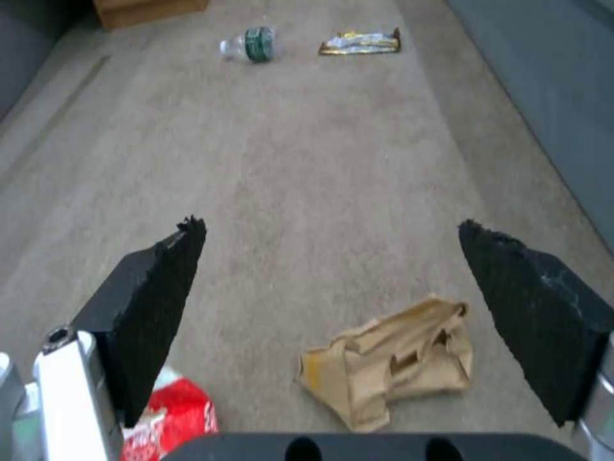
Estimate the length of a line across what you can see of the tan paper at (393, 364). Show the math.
True size ≈ 15.6 cm
Edge pixels: (318, 399), (466, 332)
Size in the image = √((466 − 318)² + (399 − 332)²) = 162 px
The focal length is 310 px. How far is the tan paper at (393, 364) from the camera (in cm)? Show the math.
Distance = focal length × true size / size in the image = 310 × 15.6 / 162 = 29.9 cm
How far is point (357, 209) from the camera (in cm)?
48.4
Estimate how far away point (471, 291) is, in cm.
38.1
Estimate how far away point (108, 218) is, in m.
0.563
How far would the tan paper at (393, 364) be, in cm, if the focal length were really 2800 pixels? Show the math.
Distance = focal length × true size / size in the image = 2800 × 15.6 / 162 = 269.6 cm
